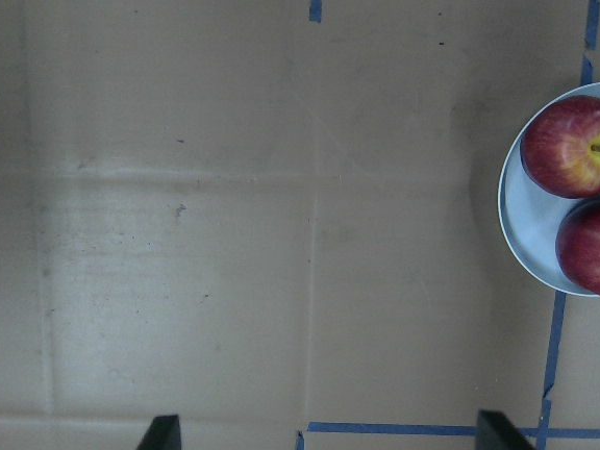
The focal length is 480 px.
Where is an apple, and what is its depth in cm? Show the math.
Position in the image: (571, 143)
Edge pixels: (570, 97), (570, 197)
Apparent span = 197 - 97 = 100 px
Physical span: about 7.6 cm
Distance = focal length * physical span / apparent span = 480 * 7.6 / 100 = 36.5 cm
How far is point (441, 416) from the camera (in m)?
0.47
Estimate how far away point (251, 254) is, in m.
0.44
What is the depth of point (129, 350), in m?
0.46
